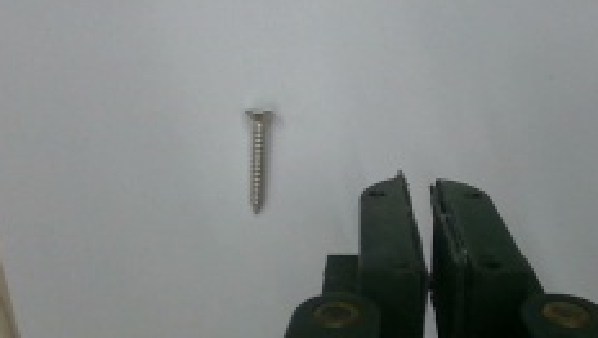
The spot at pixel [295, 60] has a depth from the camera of 14.0 cm.
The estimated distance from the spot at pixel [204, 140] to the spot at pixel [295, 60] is 3.0 cm.
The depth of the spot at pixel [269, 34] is 14.2 cm.
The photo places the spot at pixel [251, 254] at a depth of 13.9 cm.
